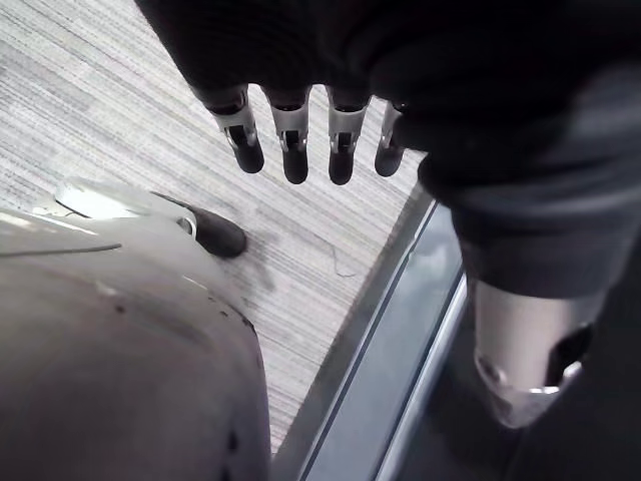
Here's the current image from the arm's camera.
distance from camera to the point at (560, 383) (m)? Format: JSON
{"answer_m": 0.083}
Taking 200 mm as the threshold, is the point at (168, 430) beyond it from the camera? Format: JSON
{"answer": false}
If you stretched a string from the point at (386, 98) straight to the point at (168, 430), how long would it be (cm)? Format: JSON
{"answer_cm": 9.7}
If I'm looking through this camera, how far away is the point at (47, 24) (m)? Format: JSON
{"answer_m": 0.524}
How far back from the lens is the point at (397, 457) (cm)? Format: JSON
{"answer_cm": 47.1}
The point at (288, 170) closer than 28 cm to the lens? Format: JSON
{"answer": true}
